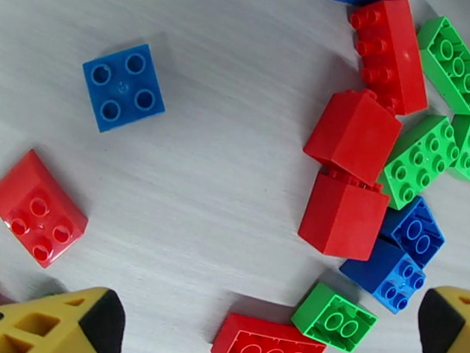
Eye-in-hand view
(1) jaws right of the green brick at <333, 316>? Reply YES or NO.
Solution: NO
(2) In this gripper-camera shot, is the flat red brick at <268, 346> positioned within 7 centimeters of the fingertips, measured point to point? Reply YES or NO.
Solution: NO
